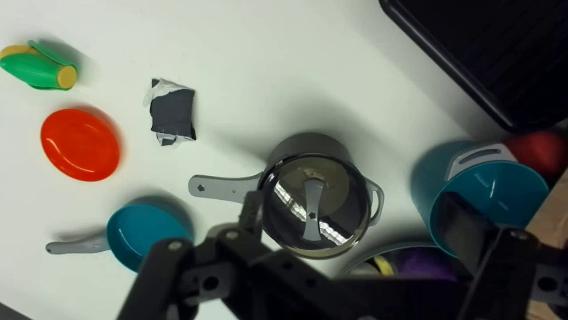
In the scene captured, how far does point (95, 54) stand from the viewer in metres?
0.367

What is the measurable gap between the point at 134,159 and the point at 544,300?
41.7 centimetres

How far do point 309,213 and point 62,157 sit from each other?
12.36 inches

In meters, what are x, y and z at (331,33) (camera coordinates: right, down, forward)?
(0.049, -0.134, 0.342)

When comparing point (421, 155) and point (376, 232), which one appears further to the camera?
point (376, 232)

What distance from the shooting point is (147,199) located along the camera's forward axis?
43.0cm

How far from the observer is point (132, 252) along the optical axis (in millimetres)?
459

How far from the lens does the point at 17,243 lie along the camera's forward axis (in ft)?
1.577

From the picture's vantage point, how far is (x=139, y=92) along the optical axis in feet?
1.249

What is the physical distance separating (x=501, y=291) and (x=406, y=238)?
1.232ft

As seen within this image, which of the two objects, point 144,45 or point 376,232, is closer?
point 144,45

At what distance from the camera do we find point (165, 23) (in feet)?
1.146

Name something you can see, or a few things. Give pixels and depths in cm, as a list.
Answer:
- green-and-yellow toy corn cob (40, 68): 33.5 cm
- round glossy black lid (330, 200): 34.2 cm

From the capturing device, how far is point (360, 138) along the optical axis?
0.385 meters

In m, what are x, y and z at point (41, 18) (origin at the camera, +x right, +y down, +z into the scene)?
(-0.264, -0.154, 0.355)

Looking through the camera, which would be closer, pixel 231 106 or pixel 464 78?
pixel 464 78

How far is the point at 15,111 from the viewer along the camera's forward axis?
39.9 cm

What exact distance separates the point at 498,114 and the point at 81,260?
58.0cm
